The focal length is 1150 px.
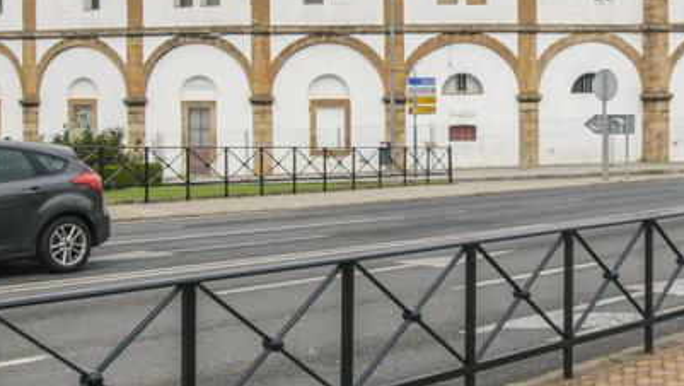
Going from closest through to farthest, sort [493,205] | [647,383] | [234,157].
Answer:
[647,383], [493,205], [234,157]

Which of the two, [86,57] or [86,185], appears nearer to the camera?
[86,185]

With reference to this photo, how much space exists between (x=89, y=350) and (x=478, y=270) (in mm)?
3168

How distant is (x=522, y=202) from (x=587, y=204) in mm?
1771

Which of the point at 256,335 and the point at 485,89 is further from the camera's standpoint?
the point at 485,89

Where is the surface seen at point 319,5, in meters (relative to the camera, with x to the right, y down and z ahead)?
(-0.85, -7.28, 44.94)

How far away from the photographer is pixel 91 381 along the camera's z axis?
206 inches

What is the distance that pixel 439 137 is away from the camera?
1754 inches

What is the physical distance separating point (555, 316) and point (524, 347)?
1594mm

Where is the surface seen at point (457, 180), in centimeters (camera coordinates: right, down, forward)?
(374, -41, 3691)

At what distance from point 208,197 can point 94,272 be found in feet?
45.6

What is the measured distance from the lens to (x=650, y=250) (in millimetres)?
8255

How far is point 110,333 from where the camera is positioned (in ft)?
17.7

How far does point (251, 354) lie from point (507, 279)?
6.38ft

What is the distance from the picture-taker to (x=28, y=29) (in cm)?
4844

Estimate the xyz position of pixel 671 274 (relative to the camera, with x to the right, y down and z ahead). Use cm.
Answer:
(270, 67, 929)

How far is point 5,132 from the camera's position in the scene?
163ft

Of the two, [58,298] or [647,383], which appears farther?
[647,383]

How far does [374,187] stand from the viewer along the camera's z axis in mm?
33150

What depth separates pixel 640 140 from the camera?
4550 centimetres

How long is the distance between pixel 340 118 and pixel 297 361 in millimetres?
39127

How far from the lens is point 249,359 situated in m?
6.20

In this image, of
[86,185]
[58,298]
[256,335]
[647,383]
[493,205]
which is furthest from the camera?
[493,205]
